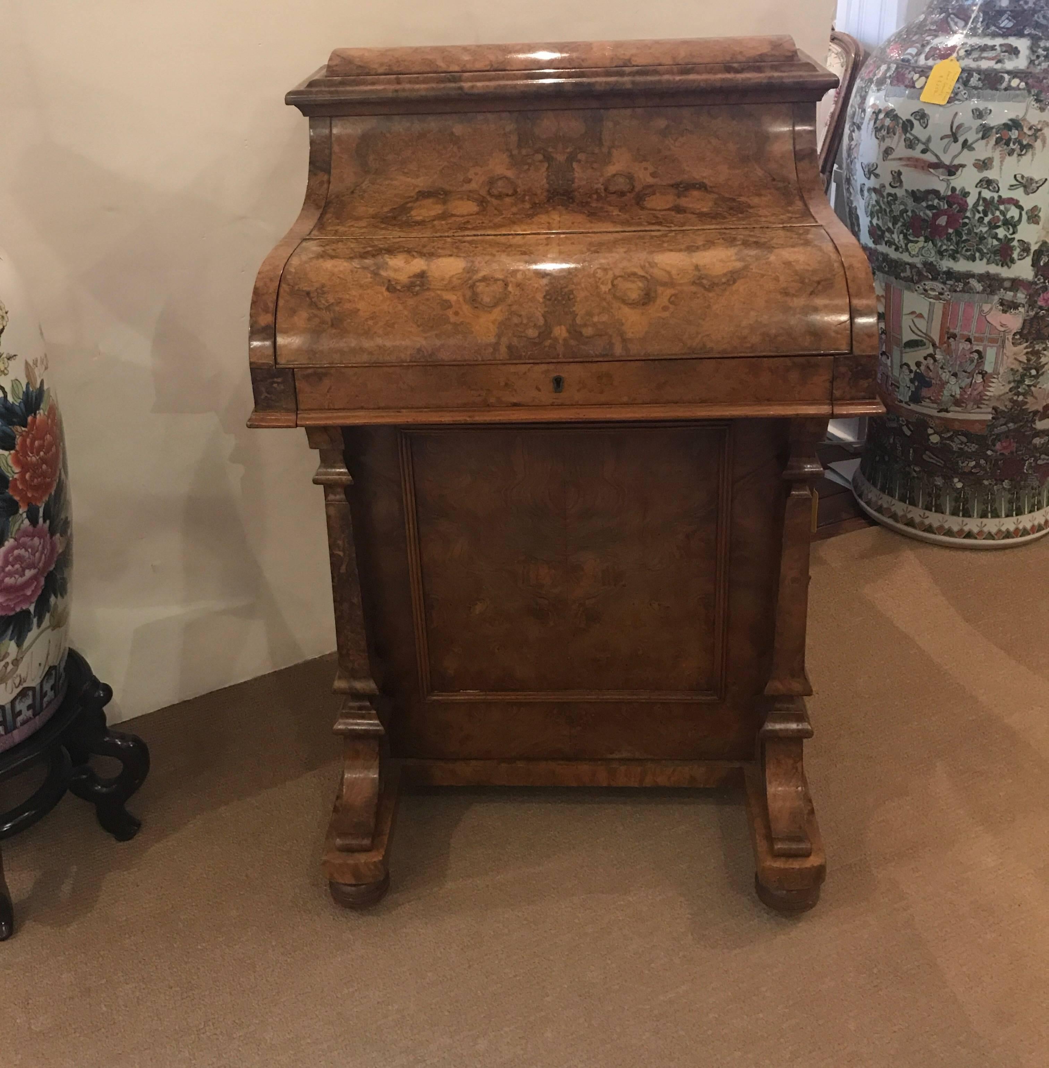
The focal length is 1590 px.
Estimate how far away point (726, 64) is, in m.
1.556
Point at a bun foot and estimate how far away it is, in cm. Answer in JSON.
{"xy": [787, 898], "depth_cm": 164.1}
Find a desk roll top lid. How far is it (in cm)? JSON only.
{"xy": [562, 242], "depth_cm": 146.2}
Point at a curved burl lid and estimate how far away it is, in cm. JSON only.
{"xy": [556, 75], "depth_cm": 155.3}
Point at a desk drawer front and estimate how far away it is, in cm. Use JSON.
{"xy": [568, 387], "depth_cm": 142.3}
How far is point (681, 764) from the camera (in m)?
1.776
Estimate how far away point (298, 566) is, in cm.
206.4
